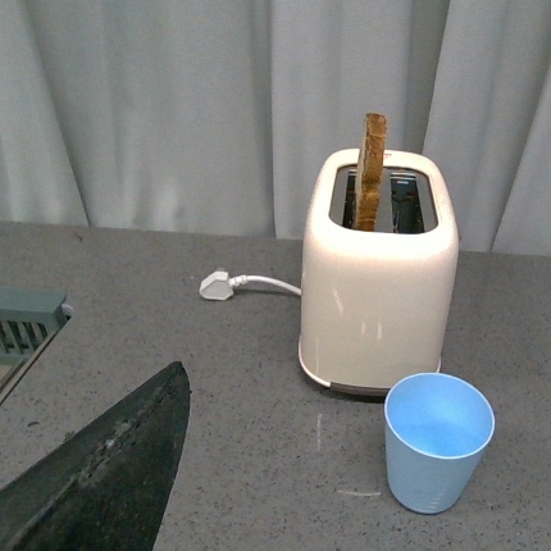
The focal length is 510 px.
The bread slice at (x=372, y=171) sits 38.8 cm from the camera.
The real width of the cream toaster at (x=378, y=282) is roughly 12.4 cm.
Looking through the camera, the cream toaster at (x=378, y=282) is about 40.2 cm away.
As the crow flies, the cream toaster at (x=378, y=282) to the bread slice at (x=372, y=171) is 8.6 cm.
